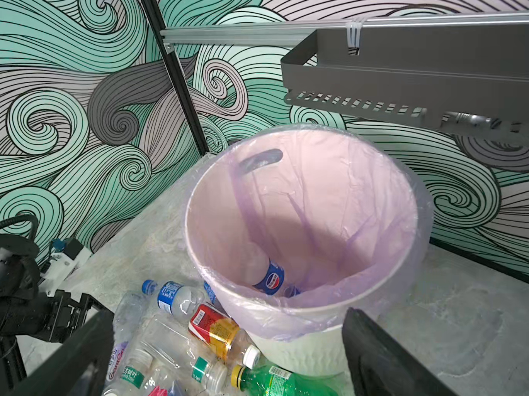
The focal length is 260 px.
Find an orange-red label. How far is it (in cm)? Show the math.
Position in the image: (214, 327)
Opposite edges: (192, 317), (231, 342)
Apparent size = √((231 − 192)² + (342 − 317)²) = 46 px
Actual size ≈ 8.4 cm
Depth = focal length × actual size / apparent size = 260 × 8.4 / 46 = 47.5 cm
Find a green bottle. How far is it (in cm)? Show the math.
Position in the image: (279, 390)
Opposite edges: (238, 388), (330, 388)
Apparent size = 330 − 238 = 92 px
Actual size ≈ 14.3 cm
Depth = focal length × actual size / apparent size = 260 × 14.3 / 92 = 40.4 cm
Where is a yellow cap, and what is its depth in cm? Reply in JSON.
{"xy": [237, 369], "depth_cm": 43.5}
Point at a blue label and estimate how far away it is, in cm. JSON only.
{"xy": [170, 287], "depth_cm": 54.7}
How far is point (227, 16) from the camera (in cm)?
58.2
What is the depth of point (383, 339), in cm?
7.6
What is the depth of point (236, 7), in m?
0.552
